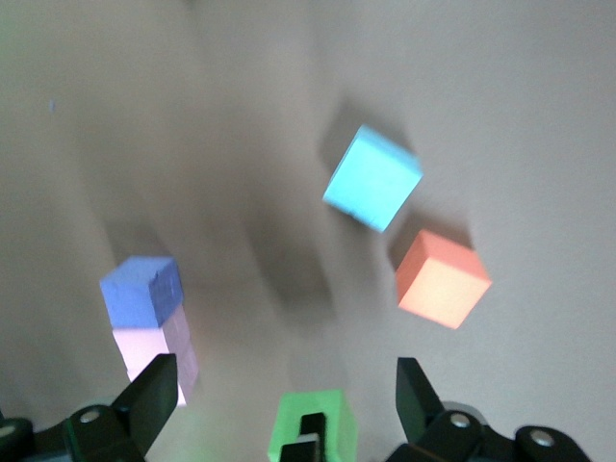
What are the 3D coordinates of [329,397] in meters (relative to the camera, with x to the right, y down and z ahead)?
(0.014, 0.125, 0.285)

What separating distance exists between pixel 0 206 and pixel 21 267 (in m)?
0.086

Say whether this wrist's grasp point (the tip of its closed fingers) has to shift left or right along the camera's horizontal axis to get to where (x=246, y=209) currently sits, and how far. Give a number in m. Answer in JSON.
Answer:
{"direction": "left", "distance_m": 0.059}

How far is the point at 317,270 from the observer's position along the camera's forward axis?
1.386ft

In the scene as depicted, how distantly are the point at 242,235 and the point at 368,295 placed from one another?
15.9cm

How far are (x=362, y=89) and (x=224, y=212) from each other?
19.1 cm

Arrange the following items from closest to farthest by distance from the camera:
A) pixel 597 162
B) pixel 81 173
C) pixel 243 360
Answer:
pixel 597 162 → pixel 81 173 → pixel 243 360

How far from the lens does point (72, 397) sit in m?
0.597

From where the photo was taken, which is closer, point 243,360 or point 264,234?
point 264,234

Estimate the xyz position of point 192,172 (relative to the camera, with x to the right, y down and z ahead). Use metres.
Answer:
(-0.125, -0.066, 0.395)

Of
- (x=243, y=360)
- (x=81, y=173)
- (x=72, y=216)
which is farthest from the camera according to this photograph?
(x=243, y=360)

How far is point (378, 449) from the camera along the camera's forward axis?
1.759ft

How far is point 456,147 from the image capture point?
34.2 centimetres

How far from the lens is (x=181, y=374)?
1.515ft

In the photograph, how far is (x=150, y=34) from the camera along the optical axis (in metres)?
0.342

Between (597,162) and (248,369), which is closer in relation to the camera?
(597,162)

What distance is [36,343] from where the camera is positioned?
1.814 ft

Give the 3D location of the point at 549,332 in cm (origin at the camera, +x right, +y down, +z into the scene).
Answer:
(26.3, 10.8, 40.9)

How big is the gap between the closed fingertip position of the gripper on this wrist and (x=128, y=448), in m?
0.087

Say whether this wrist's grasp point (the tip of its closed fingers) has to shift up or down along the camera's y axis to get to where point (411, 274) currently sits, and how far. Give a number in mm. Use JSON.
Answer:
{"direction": "up", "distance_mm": 24}

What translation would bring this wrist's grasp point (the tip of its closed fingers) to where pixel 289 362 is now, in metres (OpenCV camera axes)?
(-0.018, 0.105, 0.325)

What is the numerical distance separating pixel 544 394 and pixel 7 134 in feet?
2.265

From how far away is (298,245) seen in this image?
0.413 metres

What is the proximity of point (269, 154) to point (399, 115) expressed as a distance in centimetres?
13.0

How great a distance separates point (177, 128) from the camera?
0.377 m

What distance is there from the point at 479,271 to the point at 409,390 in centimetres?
24.3
